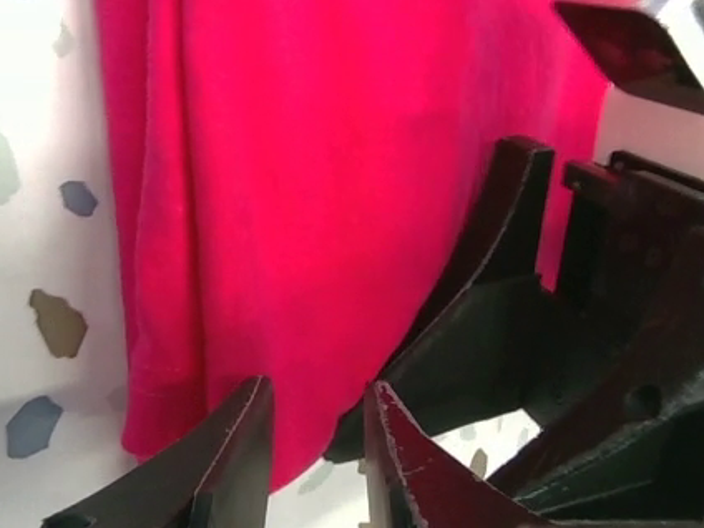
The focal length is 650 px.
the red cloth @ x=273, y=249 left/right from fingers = 13mm left.
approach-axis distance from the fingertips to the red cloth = 44mm.
